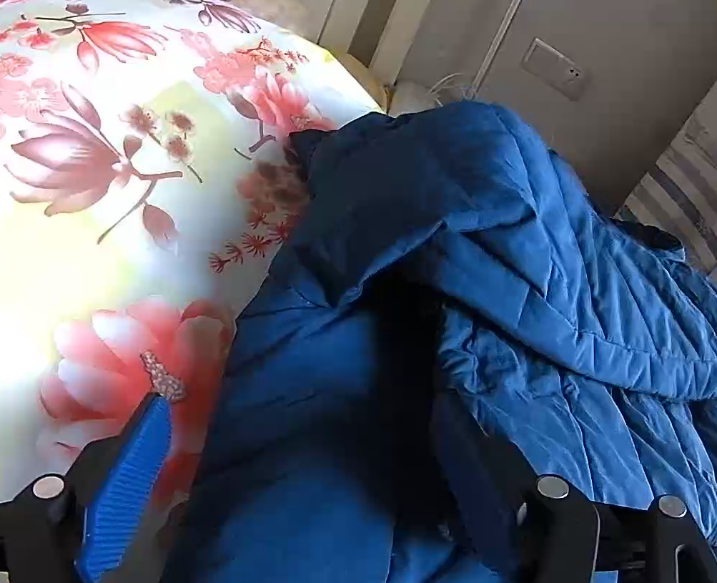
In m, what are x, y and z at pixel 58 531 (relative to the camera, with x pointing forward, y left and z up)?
(0.056, 0.051, -0.043)

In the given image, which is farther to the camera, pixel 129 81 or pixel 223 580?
pixel 129 81

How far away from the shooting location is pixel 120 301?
0.472 feet

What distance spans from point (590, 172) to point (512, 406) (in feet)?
3.677

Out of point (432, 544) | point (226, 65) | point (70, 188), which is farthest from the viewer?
point (226, 65)

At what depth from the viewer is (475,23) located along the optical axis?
0.851 m

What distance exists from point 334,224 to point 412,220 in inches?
1.27

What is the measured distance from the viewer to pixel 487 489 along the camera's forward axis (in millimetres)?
80

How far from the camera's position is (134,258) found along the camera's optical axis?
15.5cm

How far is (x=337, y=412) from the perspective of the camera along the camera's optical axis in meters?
0.128

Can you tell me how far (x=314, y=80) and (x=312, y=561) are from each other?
32.5 centimetres

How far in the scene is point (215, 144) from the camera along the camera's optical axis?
0.706 feet

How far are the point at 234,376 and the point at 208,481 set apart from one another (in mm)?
35

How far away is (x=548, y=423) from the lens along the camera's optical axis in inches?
5.42

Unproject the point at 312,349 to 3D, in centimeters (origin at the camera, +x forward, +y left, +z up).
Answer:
(14.0, 1.4, -1.8)

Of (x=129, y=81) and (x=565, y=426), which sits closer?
(x=565, y=426)

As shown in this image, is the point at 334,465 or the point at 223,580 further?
the point at 334,465

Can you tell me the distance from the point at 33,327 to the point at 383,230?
12.0 cm

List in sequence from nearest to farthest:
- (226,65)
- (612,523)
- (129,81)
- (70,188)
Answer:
(612,523), (70,188), (129,81), (226,65)

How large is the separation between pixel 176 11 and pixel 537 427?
0.321m

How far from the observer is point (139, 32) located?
206 millimetres

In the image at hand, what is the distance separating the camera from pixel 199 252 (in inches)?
7.09

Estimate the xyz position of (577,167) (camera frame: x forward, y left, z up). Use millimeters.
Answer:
(1034, -583, 320)
